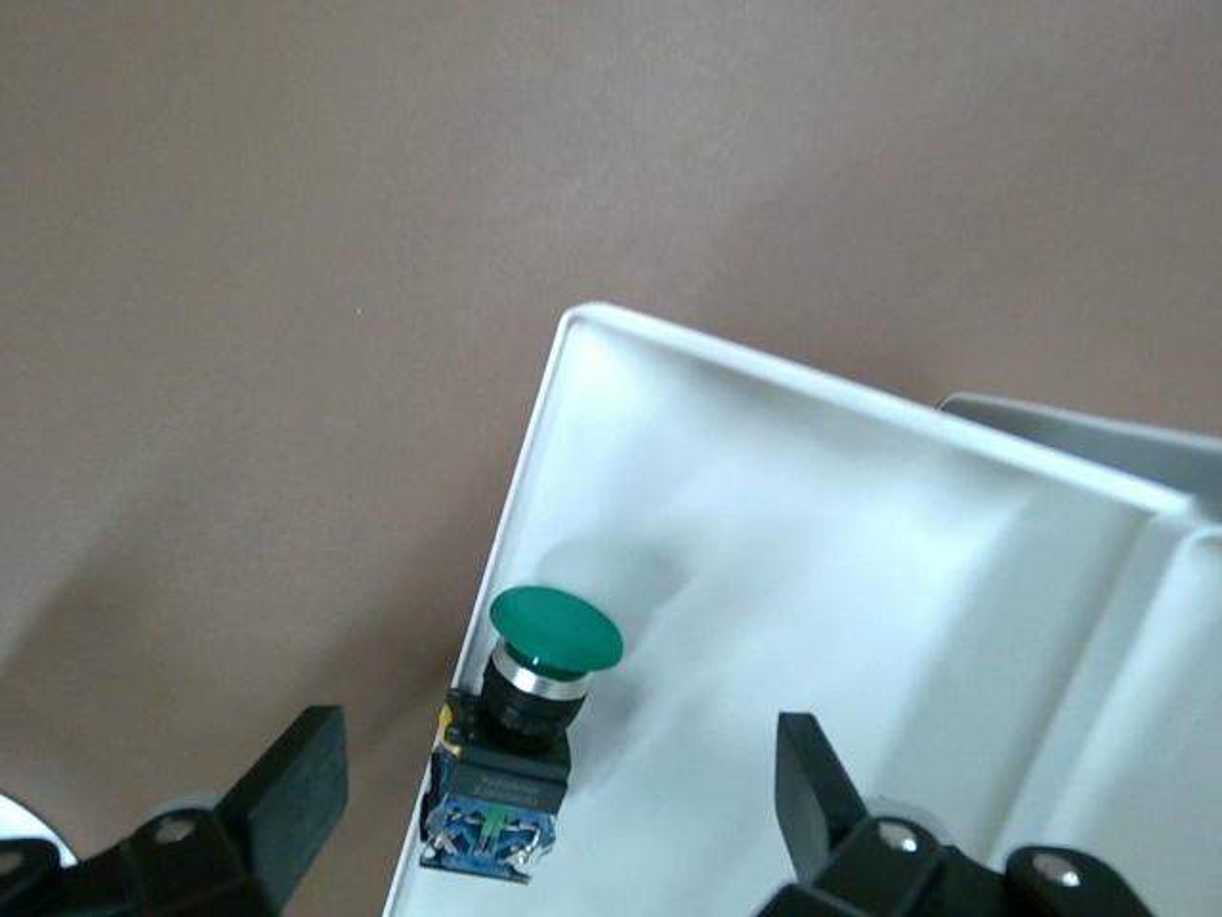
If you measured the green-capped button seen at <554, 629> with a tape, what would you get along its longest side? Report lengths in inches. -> About 1.5 in
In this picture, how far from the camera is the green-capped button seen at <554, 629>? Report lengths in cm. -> About 20.4 cm
